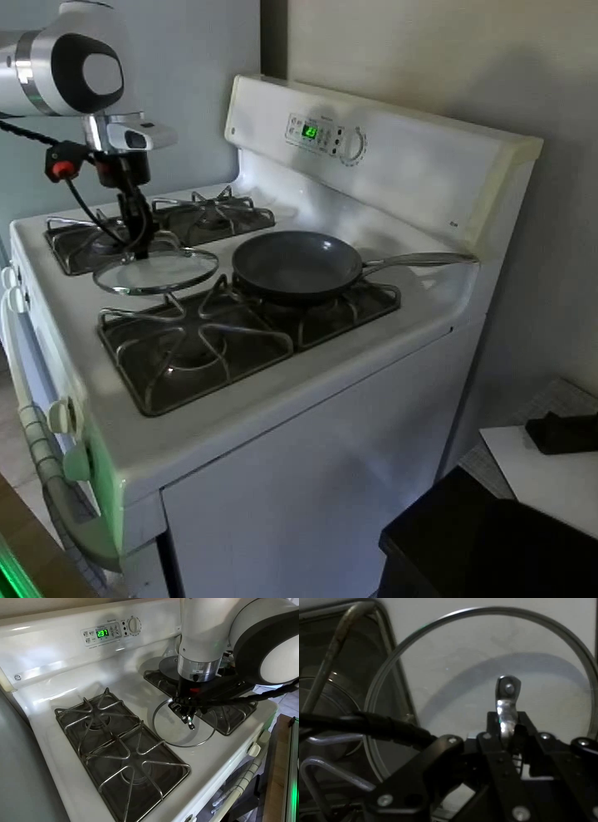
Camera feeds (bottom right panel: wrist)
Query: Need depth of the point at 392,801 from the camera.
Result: 8.5 centimetres
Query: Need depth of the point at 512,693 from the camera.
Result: 15.3 centimetres
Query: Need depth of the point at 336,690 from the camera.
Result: 24.4 centimetres
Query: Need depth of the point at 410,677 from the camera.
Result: 21.7 centimetres
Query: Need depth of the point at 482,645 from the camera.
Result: 19.7 centimetres
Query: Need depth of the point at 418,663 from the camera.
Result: 21.1 centimetres
